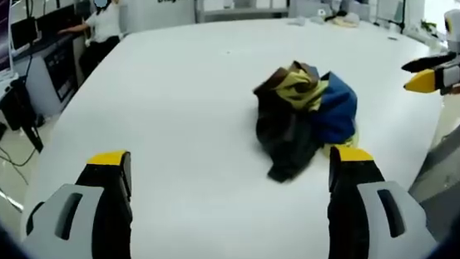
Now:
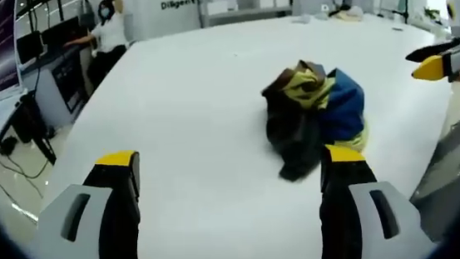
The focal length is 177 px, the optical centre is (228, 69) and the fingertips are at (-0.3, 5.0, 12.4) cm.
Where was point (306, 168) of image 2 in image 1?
[295, 170]
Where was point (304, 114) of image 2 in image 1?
[295, 115]
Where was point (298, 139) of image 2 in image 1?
[288, 139]
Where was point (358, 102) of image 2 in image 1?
[350, 106]
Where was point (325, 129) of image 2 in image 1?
[316, 131]
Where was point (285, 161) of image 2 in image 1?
[274, 161]
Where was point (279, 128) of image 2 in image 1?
[269, 127]
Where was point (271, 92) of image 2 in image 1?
[263, 90]
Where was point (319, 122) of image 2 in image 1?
[310, 123]
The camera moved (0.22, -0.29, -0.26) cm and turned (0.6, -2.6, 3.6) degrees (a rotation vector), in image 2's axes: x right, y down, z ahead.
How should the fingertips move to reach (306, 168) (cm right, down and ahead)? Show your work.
Same point in image 1: (295, 170)
Lens distortion: too large to triangulate
Depth ≈ 18.8 cm
Right of the camera ≈ 10.2 cm
Down from the camera ≈ 12.9 cm
Offset = (right, down, depth) − fingertips = (10.2, 12.9, 18.8) − (-0.3, 5.0, 12.4) = (10.5, 7.9, 6.4) cm
Between the fingers? no
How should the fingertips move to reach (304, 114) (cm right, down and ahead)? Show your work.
Same point in image 1: (295, 115)
Lens distortion: small
With the camera's turn undone = (295, 115) rotated by (-0.6, 2.6, -3.6) degrees = (307, 113)
Shift in x = 307 − 304 = 3 px, too small to triangulate
Depth ≈ 23.1 cm
Right of the camera ≈ 11.0 cm
Down from the camera ≈ 6.5 cm
Offset = (right, down, depth) − fingertips = (11.0, 6.5, 23.1) − (-0.3, 5.0, 12.4) = (11.3, 1.5, 10.7) cm
Between the fingers? no
